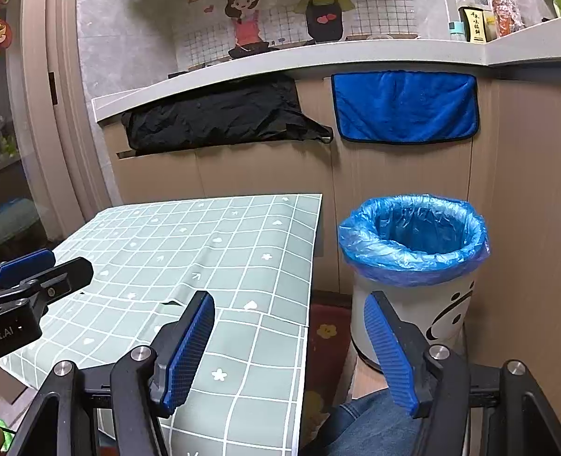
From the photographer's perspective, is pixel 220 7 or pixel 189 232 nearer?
pixel 189 232

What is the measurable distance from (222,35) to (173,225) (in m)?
1.133

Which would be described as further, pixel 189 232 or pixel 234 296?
pixel 189 232

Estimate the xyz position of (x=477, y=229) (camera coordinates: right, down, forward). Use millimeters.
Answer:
(316, 5, 383)

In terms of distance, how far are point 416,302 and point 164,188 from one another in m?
0.916

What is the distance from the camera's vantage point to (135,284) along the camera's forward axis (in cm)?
39.7

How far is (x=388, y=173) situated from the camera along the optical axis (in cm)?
66.8

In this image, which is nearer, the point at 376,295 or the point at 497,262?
the point at 376,295

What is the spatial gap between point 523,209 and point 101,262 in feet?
2.559

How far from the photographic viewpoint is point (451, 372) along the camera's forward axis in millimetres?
63

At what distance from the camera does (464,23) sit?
0.594 meters

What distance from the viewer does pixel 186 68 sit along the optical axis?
132.9 cm

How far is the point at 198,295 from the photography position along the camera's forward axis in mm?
112

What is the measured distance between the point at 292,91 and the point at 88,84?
34.94 inches

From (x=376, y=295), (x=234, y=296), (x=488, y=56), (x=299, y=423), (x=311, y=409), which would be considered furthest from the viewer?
(x=311, y=409)

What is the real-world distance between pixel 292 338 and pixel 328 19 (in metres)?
1.229

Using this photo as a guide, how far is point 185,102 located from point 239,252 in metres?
0.590

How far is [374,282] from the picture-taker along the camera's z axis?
40.5cm

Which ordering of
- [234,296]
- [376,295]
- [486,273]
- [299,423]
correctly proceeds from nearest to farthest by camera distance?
[376,295] → [299,423] → [234,296] → [486,273]

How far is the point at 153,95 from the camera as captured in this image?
79.1cm

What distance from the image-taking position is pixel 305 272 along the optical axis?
0.413 m

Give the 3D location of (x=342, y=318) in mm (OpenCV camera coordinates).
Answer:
(209, 310, 926)

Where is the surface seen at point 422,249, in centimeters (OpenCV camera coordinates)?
(29.0, 4.6, 53.2)
